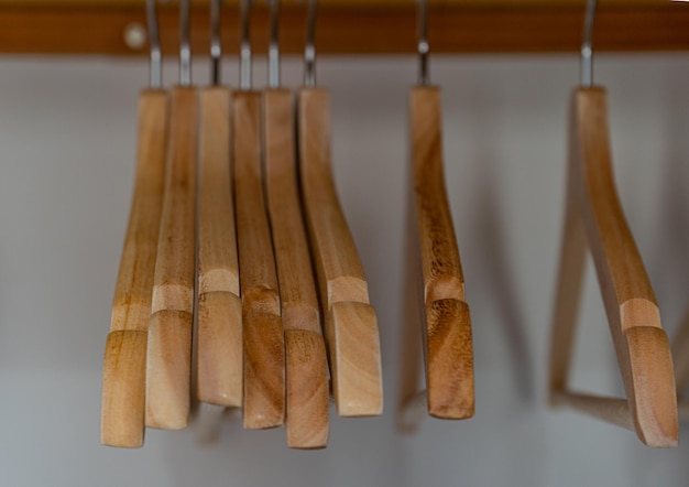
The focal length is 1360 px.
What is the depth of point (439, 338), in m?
0.520
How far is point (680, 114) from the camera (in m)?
0.807
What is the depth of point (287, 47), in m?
0.741
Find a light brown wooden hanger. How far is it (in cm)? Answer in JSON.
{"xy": [137, 284], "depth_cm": 54.4}
